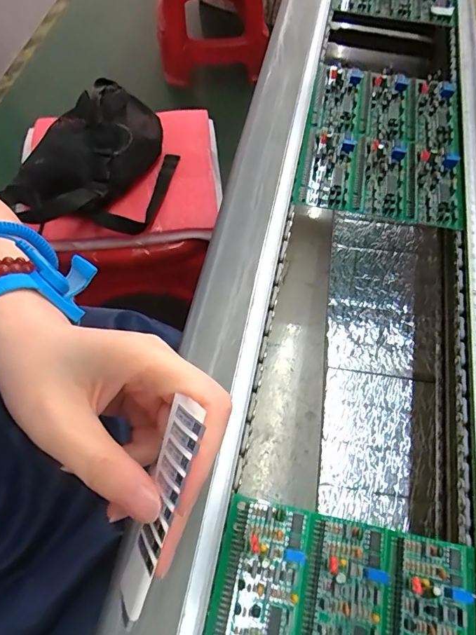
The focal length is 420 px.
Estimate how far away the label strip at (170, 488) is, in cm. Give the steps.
Opposite edges: (192, 400), (125, 626)
Real size ≈ 8.9 cm
Size in the image = √((192 - 125)² + (626 - 400)²) = 236 px
Depth = focal length × real size / size in the image = 420 × 8.9 / 236 = 15.8 cm
